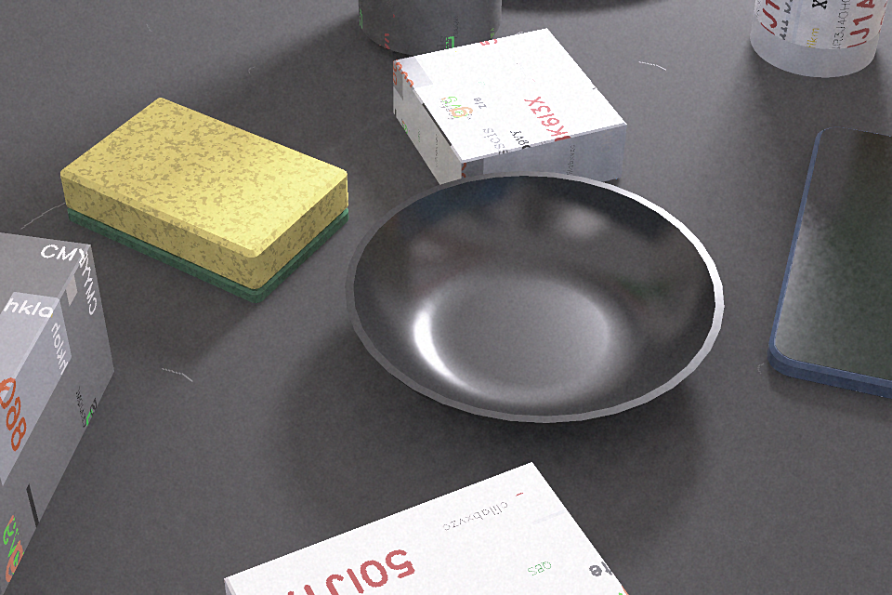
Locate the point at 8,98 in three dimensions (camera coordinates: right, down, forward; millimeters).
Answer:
(-191, -87, 676)

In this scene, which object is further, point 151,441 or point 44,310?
point 151,441

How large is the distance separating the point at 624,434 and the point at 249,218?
0.528ft

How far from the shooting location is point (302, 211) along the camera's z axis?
0.581m

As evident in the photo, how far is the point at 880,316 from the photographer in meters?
0.564

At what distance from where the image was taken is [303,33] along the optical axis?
0.717 meters

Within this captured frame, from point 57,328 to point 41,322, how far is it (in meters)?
0.011

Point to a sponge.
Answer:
(207, 198)

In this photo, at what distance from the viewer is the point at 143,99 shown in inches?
26.61

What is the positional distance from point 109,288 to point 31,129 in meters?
0.113

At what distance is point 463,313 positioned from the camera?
0.569m

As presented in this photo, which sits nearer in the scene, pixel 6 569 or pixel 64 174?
pixel 6 569

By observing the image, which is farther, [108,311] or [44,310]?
[108,311]

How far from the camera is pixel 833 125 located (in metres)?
0.666

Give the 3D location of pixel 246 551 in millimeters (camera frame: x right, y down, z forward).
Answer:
(-63, 81, 491)

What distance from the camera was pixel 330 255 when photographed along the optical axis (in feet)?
1.965

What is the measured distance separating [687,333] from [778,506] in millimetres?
72

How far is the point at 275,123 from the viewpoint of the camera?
0.664 m
